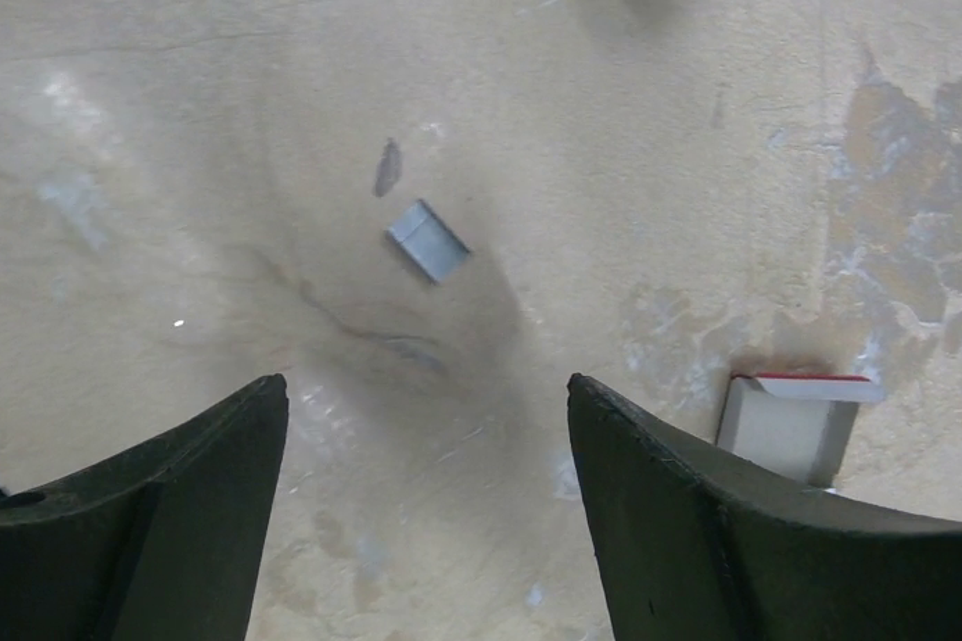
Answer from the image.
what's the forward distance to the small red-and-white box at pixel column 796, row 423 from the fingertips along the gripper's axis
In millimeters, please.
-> 21 millimeters
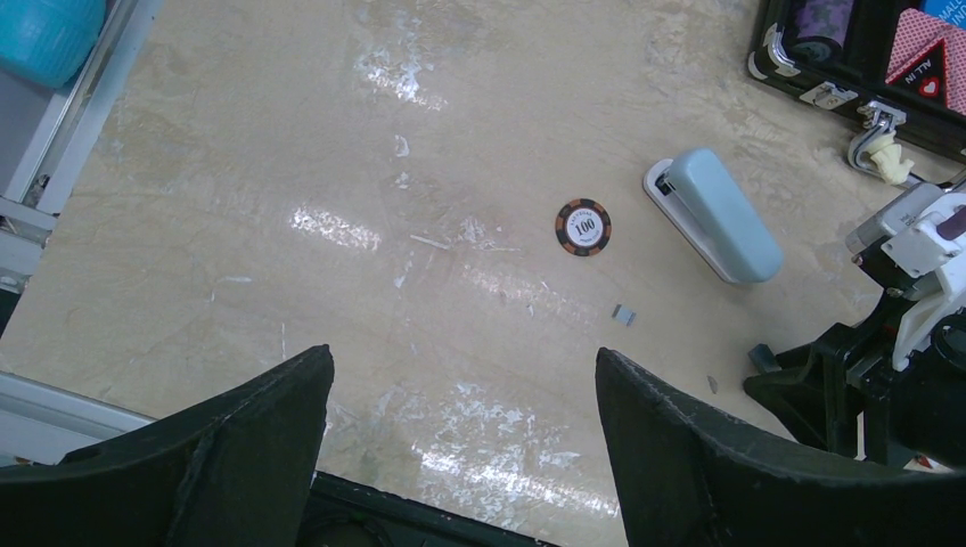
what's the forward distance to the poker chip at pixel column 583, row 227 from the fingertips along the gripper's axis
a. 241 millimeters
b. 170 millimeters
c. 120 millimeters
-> b
